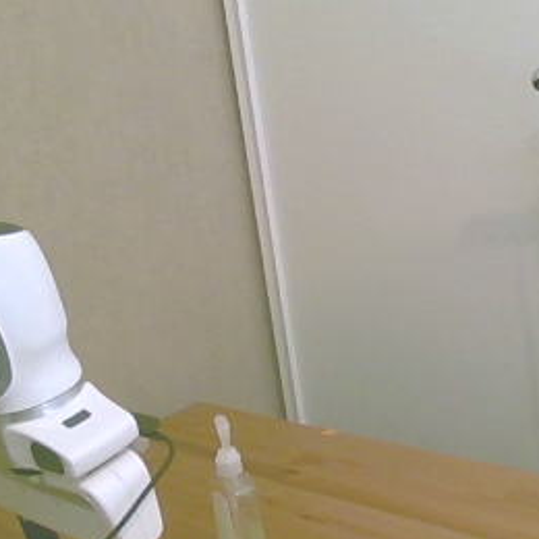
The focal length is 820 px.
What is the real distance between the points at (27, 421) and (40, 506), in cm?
10.2
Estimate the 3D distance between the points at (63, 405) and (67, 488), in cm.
6.8
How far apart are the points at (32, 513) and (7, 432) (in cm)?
11.0
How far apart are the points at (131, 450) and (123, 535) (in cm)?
6.2
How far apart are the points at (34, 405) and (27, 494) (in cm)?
11.2
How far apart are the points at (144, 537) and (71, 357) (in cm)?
14.6
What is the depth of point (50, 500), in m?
0.65
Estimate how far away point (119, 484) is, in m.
0.59
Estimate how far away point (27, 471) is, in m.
0.62
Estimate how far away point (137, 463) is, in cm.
60.8
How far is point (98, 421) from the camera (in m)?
0.60
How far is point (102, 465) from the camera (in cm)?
59.0
